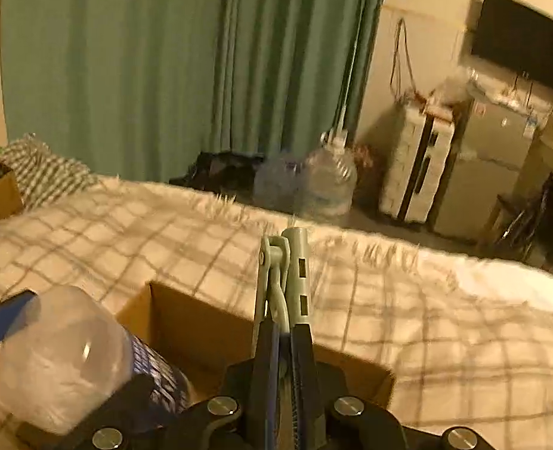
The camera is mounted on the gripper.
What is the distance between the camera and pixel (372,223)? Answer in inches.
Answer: Around 75.3 inches.
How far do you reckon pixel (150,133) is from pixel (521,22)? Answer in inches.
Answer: It's about 83.6 inches.
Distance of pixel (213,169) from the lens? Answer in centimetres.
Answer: 218.9 centimetres from the camera.
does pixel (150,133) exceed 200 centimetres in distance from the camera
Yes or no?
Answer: no
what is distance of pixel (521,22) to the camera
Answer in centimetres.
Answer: The depth is 152.3 centimetres.
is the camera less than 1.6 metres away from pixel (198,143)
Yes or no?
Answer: no
